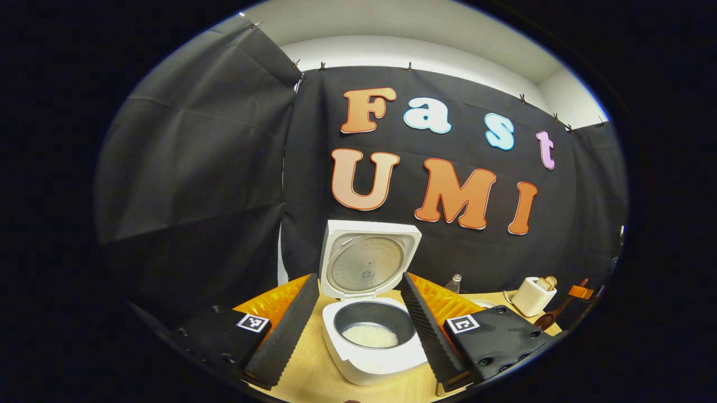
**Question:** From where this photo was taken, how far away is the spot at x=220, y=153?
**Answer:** 487 mm

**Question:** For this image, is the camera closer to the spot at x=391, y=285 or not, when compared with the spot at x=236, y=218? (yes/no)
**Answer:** yes

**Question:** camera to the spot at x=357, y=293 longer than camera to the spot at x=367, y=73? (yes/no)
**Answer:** no

